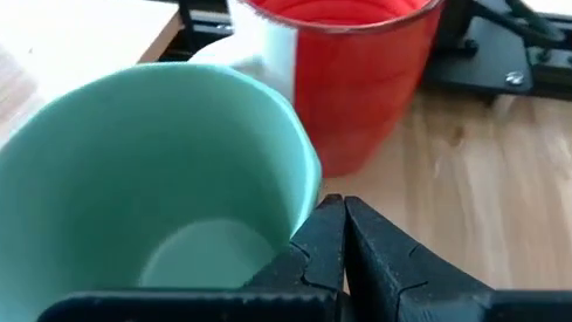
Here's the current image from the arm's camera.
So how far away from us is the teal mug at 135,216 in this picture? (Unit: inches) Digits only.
6

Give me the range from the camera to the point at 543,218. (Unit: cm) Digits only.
22

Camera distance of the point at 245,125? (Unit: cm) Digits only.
14

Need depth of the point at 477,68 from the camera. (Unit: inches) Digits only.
10

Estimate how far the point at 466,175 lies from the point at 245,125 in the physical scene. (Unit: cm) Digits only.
16

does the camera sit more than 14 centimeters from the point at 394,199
Yes.

